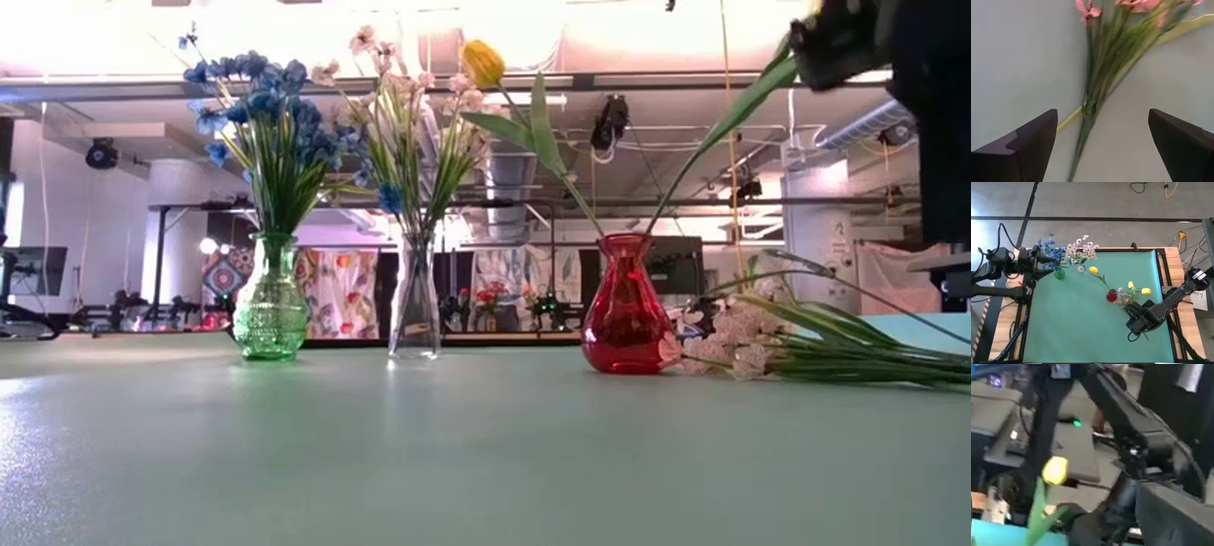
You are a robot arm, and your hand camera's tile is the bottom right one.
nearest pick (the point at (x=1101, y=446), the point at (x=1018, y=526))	point at (x=1018, y=526)
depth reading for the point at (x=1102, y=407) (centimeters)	58.9
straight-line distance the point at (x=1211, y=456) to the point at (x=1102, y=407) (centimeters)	32.0
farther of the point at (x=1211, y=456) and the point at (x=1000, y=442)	point at (x=1000, y=442)
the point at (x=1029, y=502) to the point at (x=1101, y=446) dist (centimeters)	347.9
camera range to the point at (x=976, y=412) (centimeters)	110.6
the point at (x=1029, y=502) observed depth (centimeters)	78.3
